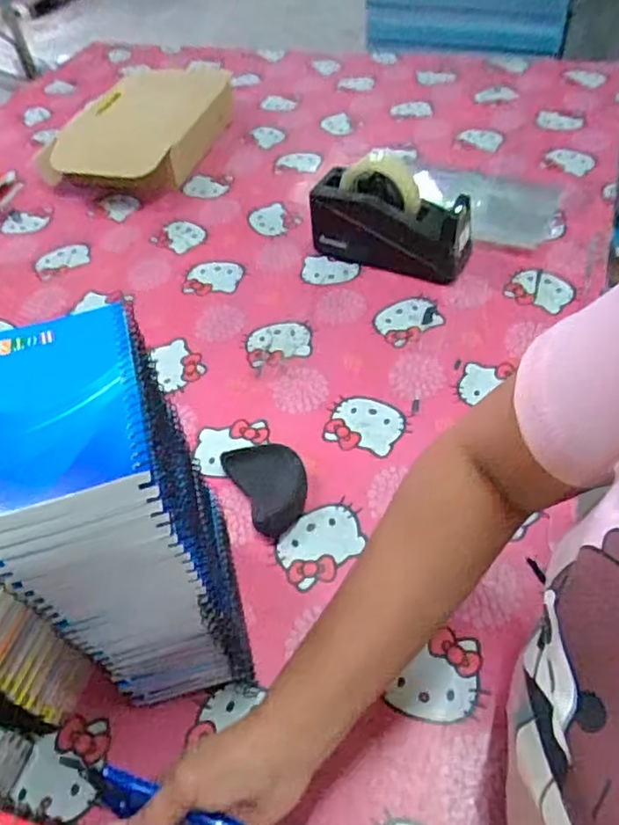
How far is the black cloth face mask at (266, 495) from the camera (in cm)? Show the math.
Edges: (228, 451), (277, 541)
Physical size: about 9.9 cm
Apparent size = sqrt((277 - 228)^2 + (541 - 451)^2) = 102 px
Focal length: about 630 px
Depth = focal length * physical size / apparent size = 630 * 9.9 / 102 = 61.1 cm
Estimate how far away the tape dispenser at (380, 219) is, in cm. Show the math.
Edges: (310, 219), (471, 219)
Physical size: about 20.3 cm
Apparent size = 471 - 310 = 161 px
Depth = focal length * physical size / apparent size = 630 * 20.3 / 161 = 79.4 cm
